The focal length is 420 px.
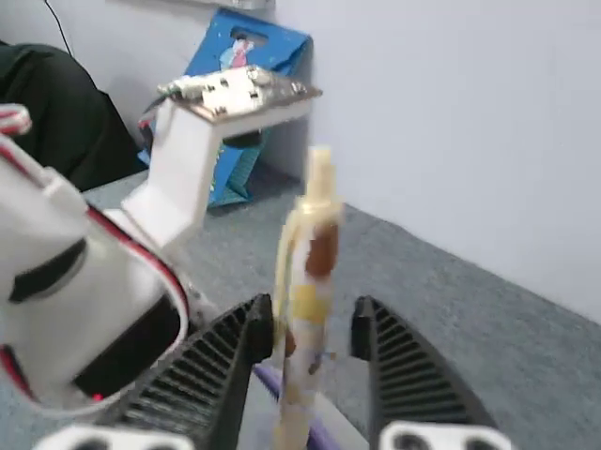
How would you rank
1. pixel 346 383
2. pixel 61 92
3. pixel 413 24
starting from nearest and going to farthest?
pixel 346 383 → pixel 413 24 → pixel 61 92

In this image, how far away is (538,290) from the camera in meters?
0.473

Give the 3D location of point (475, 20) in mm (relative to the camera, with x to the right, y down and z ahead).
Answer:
(158, -196, 405)

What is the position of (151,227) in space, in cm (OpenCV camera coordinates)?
(-5.0, 0.1, 13.4)

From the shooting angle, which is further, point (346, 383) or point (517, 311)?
point (517, 311)

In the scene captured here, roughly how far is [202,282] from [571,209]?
38.8 cm

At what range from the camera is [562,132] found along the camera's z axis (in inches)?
15.53

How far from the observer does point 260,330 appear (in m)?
0.114

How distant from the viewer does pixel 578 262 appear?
16.98 inches

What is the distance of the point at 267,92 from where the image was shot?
0.131 meters

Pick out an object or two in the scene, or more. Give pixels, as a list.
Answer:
- yellowish pen (315,244)

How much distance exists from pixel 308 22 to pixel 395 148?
0.197m

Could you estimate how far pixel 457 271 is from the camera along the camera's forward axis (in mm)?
501

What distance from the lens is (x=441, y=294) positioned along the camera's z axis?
0.468 m

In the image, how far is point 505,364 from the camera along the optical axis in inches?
15.60

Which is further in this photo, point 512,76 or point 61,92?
point 61,92

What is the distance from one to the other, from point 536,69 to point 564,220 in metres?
0.150

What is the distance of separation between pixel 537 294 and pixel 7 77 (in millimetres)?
976
